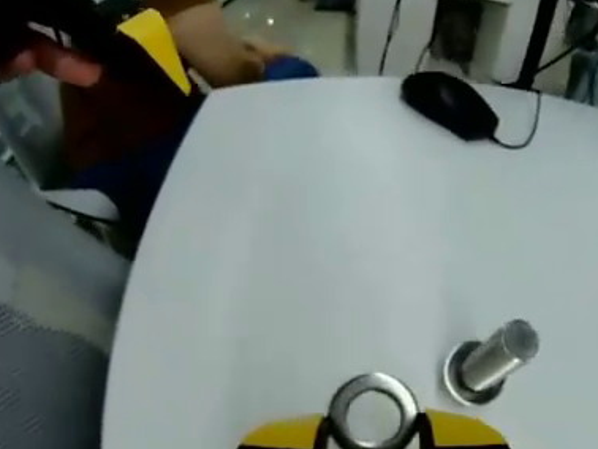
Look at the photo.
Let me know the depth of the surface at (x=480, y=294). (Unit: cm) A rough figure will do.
18 centimeters.

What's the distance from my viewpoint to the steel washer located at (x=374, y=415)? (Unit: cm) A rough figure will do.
15 centimeters.

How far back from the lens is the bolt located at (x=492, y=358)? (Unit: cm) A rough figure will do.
11 centimeters.

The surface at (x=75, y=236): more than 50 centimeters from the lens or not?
Nope.

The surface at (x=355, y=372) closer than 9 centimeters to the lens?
Nope.

